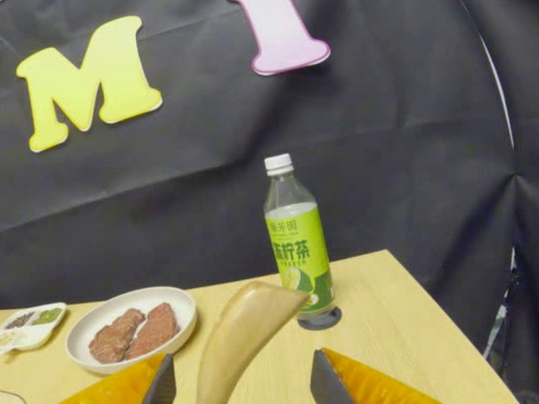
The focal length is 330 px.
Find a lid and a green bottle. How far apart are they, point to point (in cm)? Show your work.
Lid: pixel (277, 163), depth ≈ 36.6 cm
Green bottle: pixel (295, 229), depth ≈ 36.9 cm
Gap in the image plane ≈ 8.8 cm
Depth gap = 36.9 - 36.6 = 0.3 cm
Total distance = sqrt(gap in the image plane^2 + depth gap^2) = sqrt(8.8^2 + 0.3^2) = 8.8 cm
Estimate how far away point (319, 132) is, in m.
0.644
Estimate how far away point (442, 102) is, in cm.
56.0
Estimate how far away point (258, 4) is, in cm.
55.6
